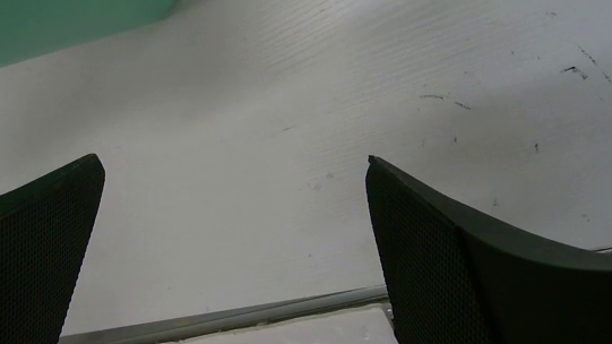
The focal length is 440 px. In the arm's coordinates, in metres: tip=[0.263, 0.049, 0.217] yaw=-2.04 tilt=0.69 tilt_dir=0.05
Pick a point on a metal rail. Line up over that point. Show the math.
Metal rail: at (218, 324)
Where the gripper would land: (347, 62)
Gap right in the picture ≈ -0.113 m
Gap up in the picture ≈ -0.285 m
Picture right, in the arm's axes = (cos(yaw), sin(yaw)) = (cos(-2.04), sin(-2.04)) = (-0.452, -0.892)
Picture up, in the arm's axes = (-sin(yaw), cos(yaw)) = (0.892, -0.452)
Move = gap right × picture right + gap up × picture up = -0.113 × (-0.452, -0.892) + (-0.285) × (0.892, -0.452) = (-0.203, 0.230) m
New position = tip + move = (0.263, 0.049) + (-0.203, 0.230) = (0.060, 0.279) m
Length of the move = √((-0.203)² + 0.230²) = 0.307 m
Lined up before the move (within 0.02 m)? 0.307 ≥ 0.02, so no
